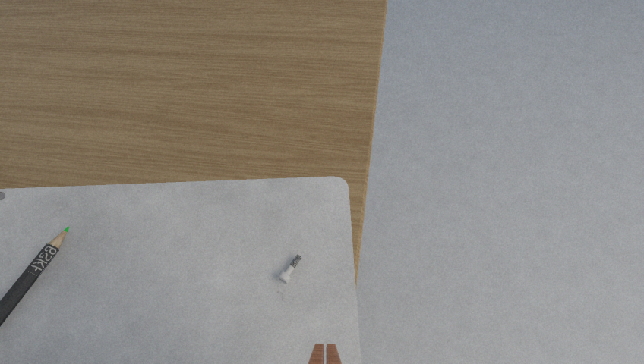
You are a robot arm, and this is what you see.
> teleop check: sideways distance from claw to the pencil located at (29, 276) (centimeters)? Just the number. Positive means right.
-18.4
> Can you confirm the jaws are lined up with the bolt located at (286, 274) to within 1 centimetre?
No.
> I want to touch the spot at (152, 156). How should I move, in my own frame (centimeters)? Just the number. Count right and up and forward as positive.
[-14.3, +7.7, +17.7]
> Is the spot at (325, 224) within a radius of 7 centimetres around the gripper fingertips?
No.
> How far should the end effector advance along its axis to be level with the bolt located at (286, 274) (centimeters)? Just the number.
9.6
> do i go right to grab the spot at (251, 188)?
No.
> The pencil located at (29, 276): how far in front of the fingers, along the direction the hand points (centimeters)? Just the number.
10.1
